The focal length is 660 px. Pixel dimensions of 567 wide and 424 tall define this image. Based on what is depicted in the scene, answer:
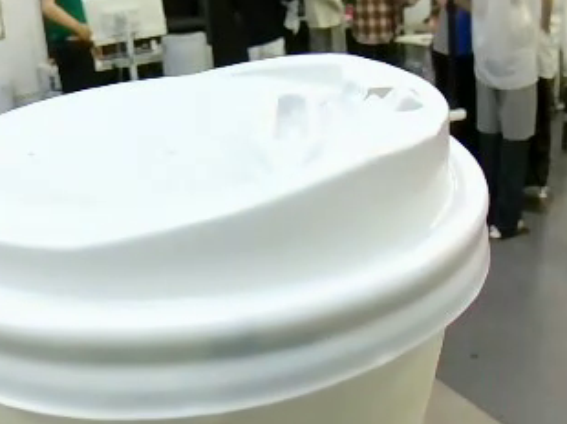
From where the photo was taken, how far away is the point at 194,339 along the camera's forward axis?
0.059 metres

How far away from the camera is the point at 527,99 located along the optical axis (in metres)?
2.997

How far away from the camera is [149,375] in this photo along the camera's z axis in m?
0.060

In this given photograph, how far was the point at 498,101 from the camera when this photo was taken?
3.053 m

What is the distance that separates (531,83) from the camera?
294.1cm

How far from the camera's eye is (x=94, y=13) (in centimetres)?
454.3

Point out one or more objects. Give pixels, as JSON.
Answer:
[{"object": "cup", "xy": [185, 315]}]

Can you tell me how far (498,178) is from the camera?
10.402ft

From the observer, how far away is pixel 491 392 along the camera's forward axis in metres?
2.158
